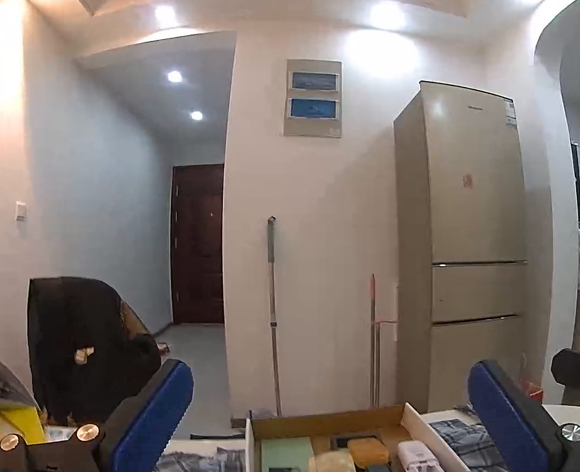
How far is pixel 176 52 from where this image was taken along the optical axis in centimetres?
200.0

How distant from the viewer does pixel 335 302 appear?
1.706 metres

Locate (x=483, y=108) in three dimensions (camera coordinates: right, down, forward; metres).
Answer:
(0.875, -0.618, 1.275)

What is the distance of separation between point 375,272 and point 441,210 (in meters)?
0.573

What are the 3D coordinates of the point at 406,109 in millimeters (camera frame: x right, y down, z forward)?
(565, -651, 1518)

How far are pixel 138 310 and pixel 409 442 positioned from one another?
11.062 ft

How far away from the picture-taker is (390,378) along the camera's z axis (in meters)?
1.672

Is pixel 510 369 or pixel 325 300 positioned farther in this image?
pixel 325 300

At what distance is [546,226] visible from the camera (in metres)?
1.371

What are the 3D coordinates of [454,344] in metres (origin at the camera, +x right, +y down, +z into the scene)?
(0.695, 0.456, 1.233)

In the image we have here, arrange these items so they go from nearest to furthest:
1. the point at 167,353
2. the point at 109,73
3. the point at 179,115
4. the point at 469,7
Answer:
the point at 469,7 → the point at 109,73 → the point at 167,353 → the point at 179,115

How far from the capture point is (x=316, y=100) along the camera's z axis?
1775mm

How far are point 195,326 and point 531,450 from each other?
4460mm

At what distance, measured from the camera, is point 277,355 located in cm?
168.2

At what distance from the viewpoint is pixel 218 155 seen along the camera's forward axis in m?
4.327

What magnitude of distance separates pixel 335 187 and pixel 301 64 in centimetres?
78.5

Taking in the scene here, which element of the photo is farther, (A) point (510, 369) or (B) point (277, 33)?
(B) point (277, 33)

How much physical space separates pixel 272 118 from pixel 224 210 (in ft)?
1.883

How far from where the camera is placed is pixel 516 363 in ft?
4.029

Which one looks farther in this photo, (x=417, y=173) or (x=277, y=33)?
(x=277, y=33)

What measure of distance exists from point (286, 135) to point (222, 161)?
8.996 feet

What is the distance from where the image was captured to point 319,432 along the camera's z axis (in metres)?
0.413

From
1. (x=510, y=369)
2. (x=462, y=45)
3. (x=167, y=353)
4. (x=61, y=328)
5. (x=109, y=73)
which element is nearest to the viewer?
(x=61, y=328)
